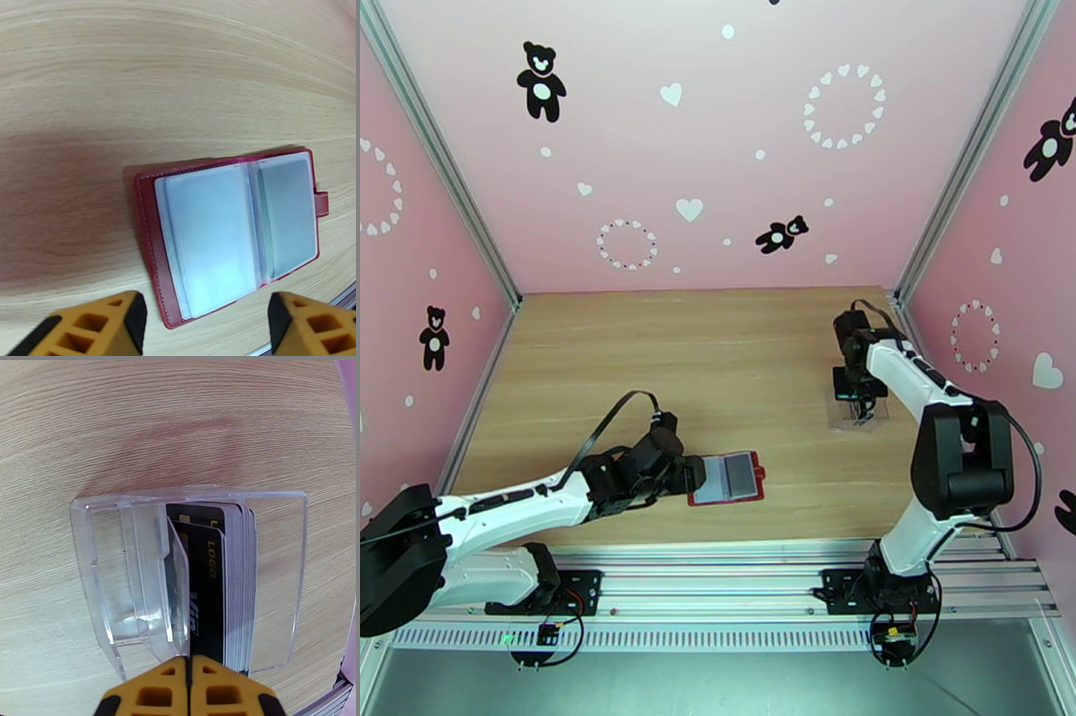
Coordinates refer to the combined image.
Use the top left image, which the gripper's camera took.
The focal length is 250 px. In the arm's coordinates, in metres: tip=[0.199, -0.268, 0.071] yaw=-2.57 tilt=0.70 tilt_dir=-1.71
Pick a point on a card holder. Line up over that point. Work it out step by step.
Card holder: at (230, 228)
Going straight down, the gripper lands at: (159, 266)
Gap right in the image: about 0.048 m
Gap up in the image: about 0.020 m
Image right, in the arm's axes = (cos(yaw), sin(yaw)) = (cos(-2.57), sin(-2.57)) = (-0.841, -0.541)
Image up, in the arm's axes = (-sin(yaw), cos(yaw)) = (0.541, -0.841)
Move = gap right * image right + gap up * image up = 0.048 * (-0.841, -0.541) + 0.020 * (0.541, -0.841) = (-0.030, -0.043) m
Target = tip + move = (0.199, -0.268) + (-0.030, -0.043) = (0.169, -0.311) m
Length of the move = sqrt((-0.030)^2 + (-0.043)^2) = 0.052 m
Lined up before the move (within 0.02 m)? 0.052 >= 0.02, so no
